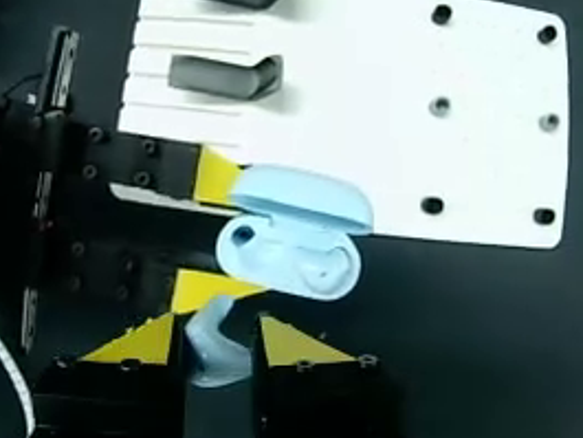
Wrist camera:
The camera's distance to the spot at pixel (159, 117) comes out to 279mm.
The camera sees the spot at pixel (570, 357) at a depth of 289mm.
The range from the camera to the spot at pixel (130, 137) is 159mm.
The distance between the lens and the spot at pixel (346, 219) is 148mm.
